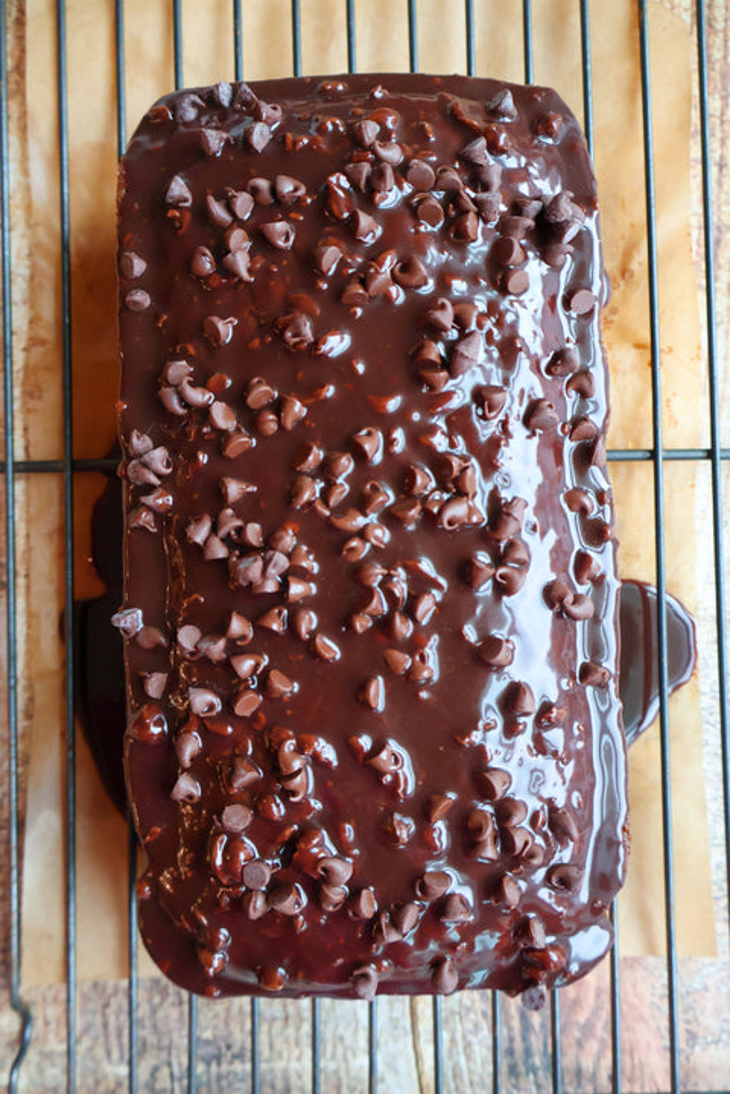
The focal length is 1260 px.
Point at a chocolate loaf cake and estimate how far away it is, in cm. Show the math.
Position in the image: (365, 538)
Endpoints: (350, 82), (388, 986)
Size in the image = √((388 − 350)² + (986 − 82)²) = 905 px
Physical size ≈ 21.7 cm
Distance from the camera = focal length × physical size ÷ size in the image = 1260 × 21.7 ÷ 905 = 30.2 cm
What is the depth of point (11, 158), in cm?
37.5
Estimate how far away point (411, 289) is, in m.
0.30
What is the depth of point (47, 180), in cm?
37.5
